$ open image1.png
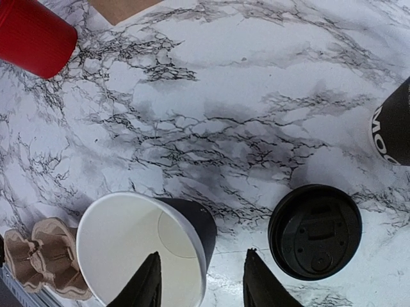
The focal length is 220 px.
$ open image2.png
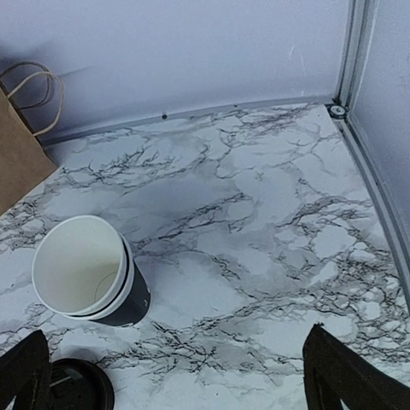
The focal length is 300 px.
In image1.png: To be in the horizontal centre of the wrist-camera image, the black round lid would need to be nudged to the left.
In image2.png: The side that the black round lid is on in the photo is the left.
